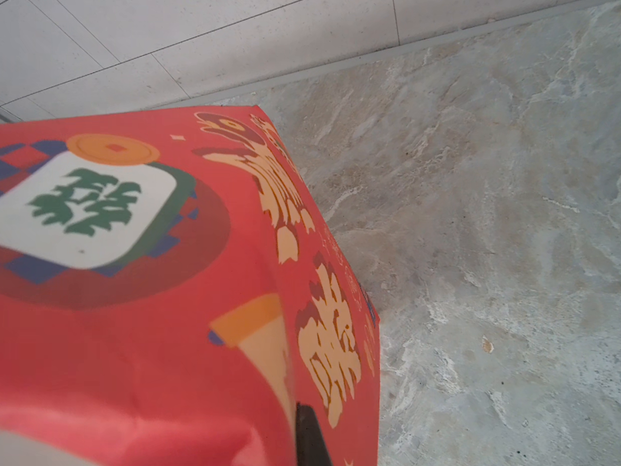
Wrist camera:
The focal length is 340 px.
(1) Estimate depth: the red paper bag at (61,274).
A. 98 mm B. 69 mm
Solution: B.
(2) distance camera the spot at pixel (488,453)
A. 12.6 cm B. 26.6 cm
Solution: B.
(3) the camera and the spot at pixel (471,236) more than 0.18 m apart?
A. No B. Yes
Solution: B.
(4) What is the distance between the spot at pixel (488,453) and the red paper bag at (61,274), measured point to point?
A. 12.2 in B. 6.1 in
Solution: A.
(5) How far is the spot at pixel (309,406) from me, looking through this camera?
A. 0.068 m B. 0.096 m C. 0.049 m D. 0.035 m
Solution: B.
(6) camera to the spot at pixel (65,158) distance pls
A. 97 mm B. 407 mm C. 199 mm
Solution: A.
